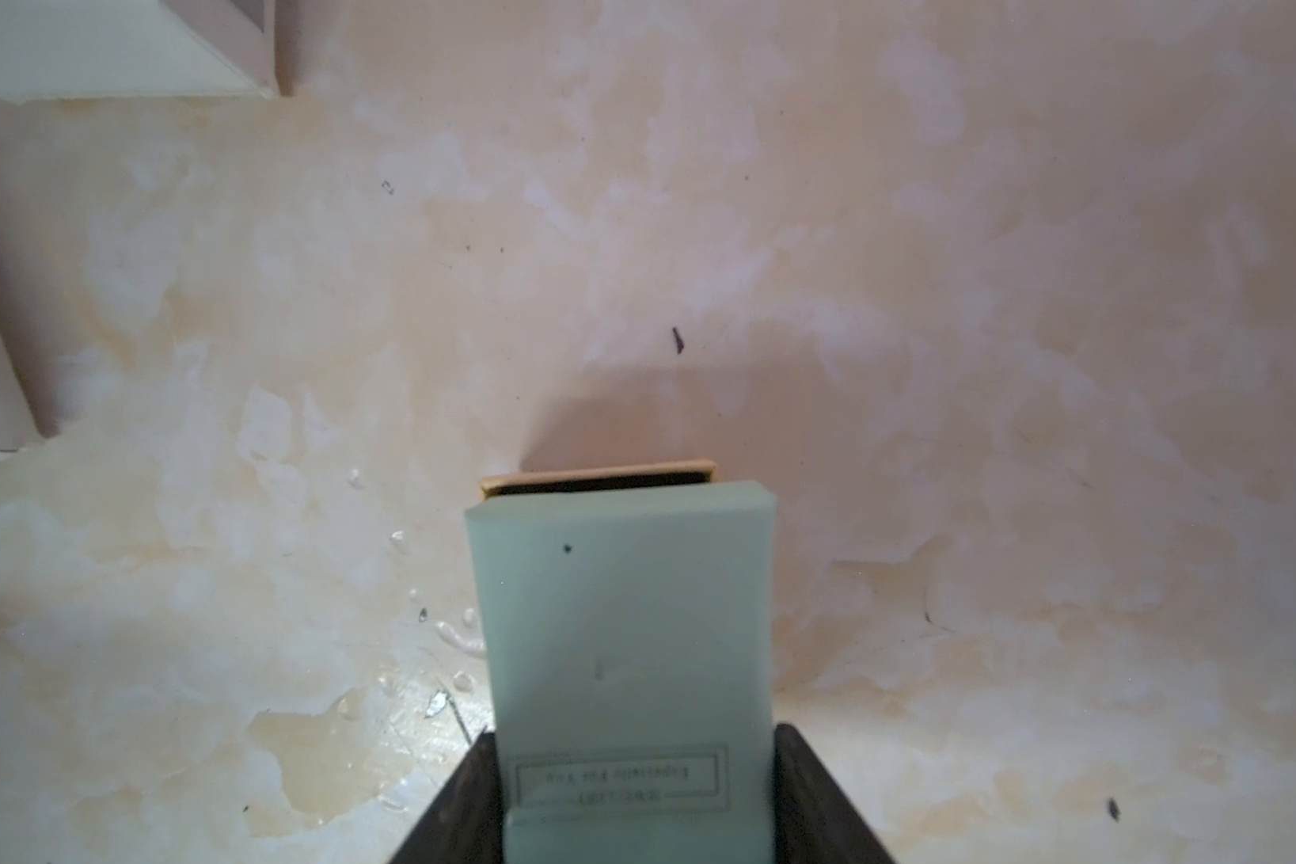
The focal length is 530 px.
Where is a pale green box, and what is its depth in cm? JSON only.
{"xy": [625, 582], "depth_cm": 8.5}
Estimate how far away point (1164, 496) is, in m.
0.126
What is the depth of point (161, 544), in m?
0.136
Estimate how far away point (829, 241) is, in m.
0.128
